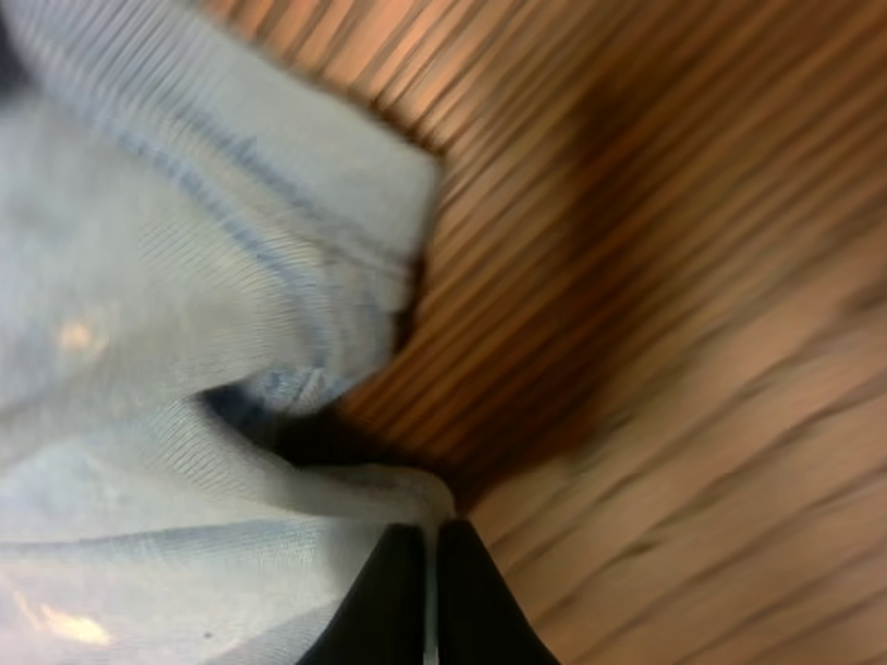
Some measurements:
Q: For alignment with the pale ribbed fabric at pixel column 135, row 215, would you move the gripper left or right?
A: left
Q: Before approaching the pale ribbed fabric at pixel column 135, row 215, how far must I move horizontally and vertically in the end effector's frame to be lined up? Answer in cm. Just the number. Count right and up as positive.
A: -4.5, 4.9
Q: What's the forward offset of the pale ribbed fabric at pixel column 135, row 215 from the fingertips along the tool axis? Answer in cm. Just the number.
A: 1.8
